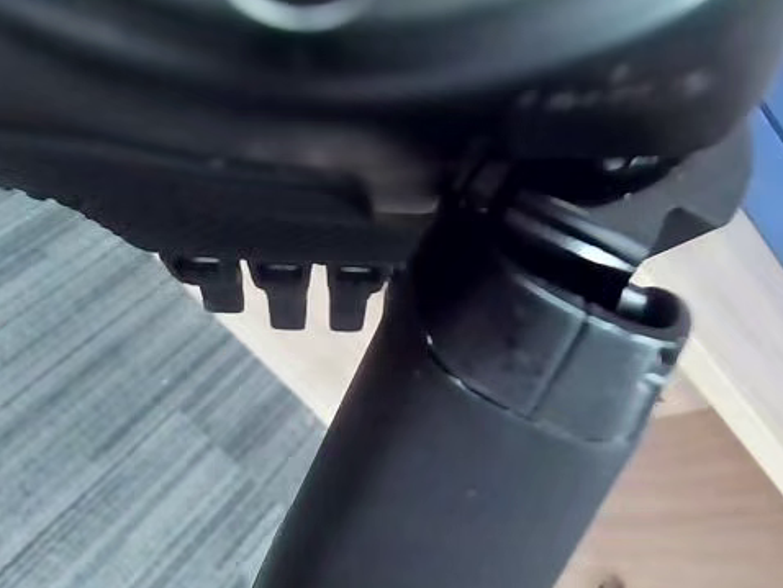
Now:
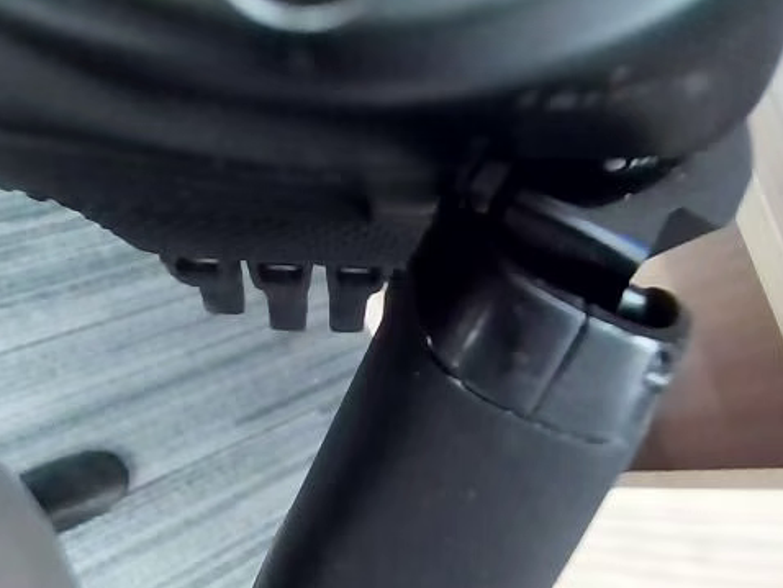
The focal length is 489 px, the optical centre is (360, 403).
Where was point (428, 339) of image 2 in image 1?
on the gripper
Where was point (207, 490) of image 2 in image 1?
[87, 538]
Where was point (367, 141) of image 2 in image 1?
on the gripper
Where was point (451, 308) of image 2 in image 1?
on the gripper
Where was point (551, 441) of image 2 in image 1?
on the gripper
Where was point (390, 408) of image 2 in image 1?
on the gripper
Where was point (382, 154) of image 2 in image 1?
on the gripper
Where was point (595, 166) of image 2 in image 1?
on the gripper
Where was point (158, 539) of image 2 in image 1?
out of view
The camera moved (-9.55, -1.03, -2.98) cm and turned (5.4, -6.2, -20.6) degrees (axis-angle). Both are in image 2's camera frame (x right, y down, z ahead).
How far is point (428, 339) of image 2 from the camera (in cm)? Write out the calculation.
Same point in image 1: it moves with the camera, so can't triangulate
Estimated depth ≈ 5.0 cm
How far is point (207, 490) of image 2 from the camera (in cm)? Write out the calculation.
Same point in image 1: (87, 538)
Lens distortion: small
Corrected for the turn = (87, 538) rotated by (-5.4, 6.2, 20.6) degrees = (111, 486)
Disparity in x = 111 − 207 = -96 px
Pixels from centre = 111 − 360 = -249 px
Depth = (focal length × move right − pixels from centre × move ahead) / disparity = (489 × (-9.55) − (-249) × (-2.98)) / (-96) = (-4669.95 − 742.02) / (-96) = -5411.97 / (-96) = 56.4 cm
